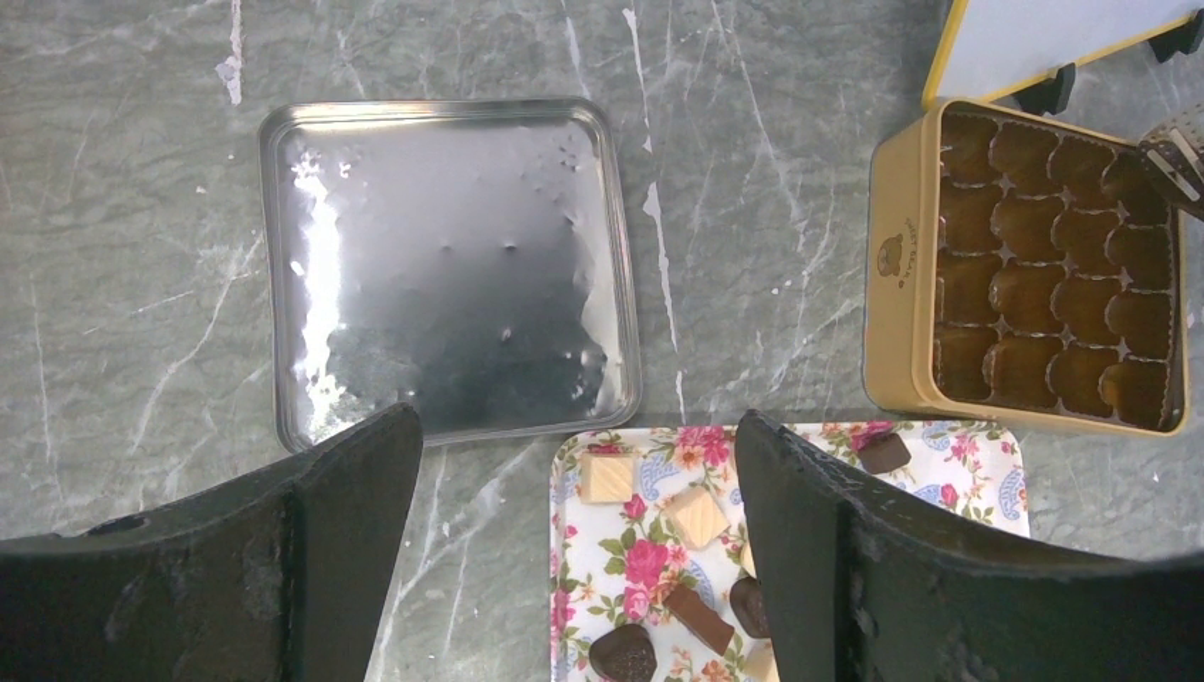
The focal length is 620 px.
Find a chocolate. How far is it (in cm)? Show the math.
Pixel: (621, 650)
Endpoints: (589, 652), (653, 652)
Size in pixels = 653 - 589 = 64 px
Actual size ≈ 3.4 cm
Distance = focal length · actual size / size in pixels = 620 · 3.4 / 64 = 32.9 cm
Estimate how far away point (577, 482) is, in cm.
33.0
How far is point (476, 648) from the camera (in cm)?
31.2
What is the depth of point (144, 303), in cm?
29.9
